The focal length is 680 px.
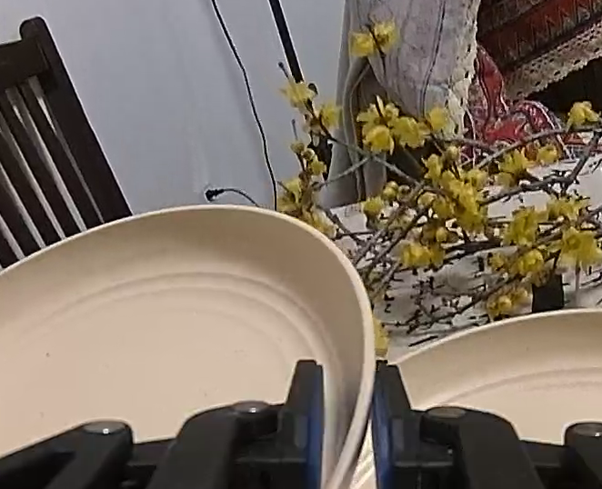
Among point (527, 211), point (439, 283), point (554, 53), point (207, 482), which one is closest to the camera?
point (207, 482)

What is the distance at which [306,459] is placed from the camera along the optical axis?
98mm

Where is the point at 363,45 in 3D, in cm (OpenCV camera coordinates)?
(3.3, -10.6, 35.0)

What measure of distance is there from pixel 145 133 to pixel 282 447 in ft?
4.476

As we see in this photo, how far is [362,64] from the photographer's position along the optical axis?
104.5 centimetres

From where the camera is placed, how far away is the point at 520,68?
0.889m

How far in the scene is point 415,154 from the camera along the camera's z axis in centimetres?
41.4

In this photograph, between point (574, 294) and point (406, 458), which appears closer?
point (406, 458)

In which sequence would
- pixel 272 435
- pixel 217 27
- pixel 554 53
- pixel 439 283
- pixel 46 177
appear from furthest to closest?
1. pixel 217 27
2. pixel 46 177
3. pixel 554 53
4. pixel 439 283
5. pixel 272 435

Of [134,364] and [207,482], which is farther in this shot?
[134,364]

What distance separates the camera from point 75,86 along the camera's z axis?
1.170 metres

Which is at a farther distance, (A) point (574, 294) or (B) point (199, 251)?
(A) point (574, 294)

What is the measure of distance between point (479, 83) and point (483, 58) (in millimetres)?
42

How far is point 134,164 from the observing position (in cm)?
132.4

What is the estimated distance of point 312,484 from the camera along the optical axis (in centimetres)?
9.9

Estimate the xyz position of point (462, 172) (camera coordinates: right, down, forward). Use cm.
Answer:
(8.1, -3.6, 33.4)

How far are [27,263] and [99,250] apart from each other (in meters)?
0.029

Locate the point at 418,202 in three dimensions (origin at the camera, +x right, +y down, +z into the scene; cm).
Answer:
(5.9, -2.1, 33.8)

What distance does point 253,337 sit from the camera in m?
0.198

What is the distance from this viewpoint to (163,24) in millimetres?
1556

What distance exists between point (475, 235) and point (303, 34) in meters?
1.365

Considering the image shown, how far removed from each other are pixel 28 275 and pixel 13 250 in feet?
2.302
